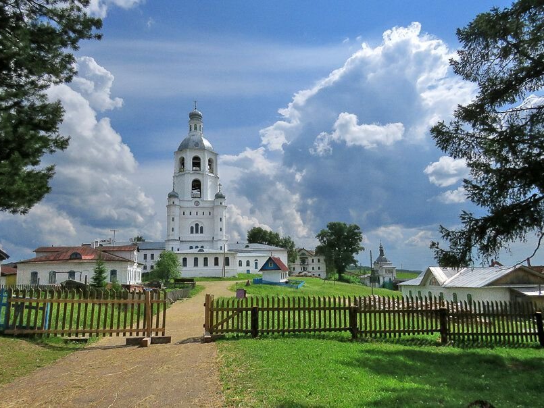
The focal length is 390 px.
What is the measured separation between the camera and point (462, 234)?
10.8m

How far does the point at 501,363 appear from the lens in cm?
1021

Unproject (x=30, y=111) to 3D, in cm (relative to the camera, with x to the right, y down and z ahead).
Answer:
(-479, -184, 770)

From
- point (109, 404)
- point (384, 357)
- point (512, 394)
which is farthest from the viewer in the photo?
point (384, 357)

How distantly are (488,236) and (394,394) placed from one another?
589 centimetres

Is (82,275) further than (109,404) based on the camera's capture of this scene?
Yes

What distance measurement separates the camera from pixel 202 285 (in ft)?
151

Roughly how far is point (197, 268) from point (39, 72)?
219ft

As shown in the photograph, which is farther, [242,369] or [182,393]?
[242,369]

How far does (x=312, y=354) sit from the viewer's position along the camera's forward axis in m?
9.41

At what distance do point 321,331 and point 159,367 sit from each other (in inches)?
212

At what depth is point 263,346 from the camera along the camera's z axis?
10.3 metres

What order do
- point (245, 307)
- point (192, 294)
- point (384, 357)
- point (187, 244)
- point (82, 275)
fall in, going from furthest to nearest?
point (187, 244), point (82, 275), point (192, 294), point (245, 307), point (384, 357)

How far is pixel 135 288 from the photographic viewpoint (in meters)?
33.0

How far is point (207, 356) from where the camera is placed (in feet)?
31.0

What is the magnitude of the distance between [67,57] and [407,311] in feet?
38.7

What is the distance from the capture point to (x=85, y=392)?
271 inches

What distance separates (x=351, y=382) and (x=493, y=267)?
84.4 feet

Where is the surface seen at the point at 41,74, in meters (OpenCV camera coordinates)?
(-4.53, -2.54, 7.64)

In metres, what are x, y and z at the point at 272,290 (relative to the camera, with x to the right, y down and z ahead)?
(0.05, 8.05, 36.22)

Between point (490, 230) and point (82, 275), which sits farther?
point (82, 275)

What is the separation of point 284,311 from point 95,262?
3934 cm

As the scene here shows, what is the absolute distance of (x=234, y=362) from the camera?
8.60 metres
